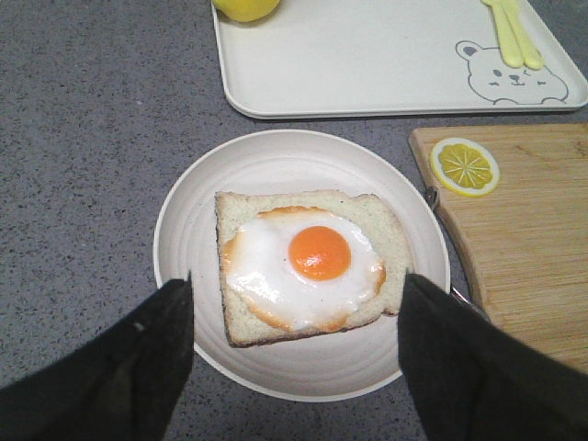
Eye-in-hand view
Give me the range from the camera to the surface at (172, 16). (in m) 0.452
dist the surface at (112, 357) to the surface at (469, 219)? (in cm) 32.1
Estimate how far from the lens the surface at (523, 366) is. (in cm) 7.3
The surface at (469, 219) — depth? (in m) 0.350
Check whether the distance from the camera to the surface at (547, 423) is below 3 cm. No
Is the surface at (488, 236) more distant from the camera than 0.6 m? No
